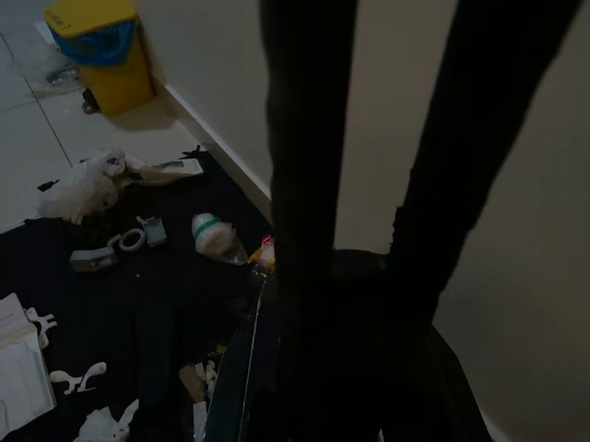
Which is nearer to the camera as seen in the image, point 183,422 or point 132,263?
point 183,422

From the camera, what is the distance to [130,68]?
1.044 meters

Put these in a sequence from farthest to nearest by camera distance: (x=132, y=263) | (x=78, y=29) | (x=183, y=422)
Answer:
(x=78, y=29)
(x=132, y=263)
(x=183, y=422)

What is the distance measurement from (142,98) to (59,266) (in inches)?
22.65

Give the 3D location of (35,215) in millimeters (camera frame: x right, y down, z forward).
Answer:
(-596, 1, 855)

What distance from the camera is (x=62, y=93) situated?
3.793 ft

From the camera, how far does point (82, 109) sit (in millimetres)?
1111

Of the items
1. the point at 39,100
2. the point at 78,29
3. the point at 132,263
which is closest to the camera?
the point at 132,263

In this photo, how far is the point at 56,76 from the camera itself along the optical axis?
3.861 ft

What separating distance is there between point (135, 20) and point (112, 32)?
0.234 ft

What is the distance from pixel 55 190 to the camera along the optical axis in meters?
0.760

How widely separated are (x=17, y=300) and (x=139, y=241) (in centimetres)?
23.7

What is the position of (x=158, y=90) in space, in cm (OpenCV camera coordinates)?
(-41.7, -37.2, 112.5)

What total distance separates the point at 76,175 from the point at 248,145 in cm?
35.8

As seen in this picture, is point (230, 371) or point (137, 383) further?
point (137, 383)

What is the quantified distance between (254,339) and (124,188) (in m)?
0.903

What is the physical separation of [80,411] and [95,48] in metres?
0.833

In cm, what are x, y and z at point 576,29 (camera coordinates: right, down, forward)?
(19.5, -13.0, 26.8)

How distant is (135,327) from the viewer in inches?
26.95

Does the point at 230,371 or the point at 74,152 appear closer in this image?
the point at 230,371

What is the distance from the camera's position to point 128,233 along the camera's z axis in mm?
814

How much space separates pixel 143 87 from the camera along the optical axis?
43.69 inches

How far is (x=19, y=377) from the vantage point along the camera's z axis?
0.626 metres
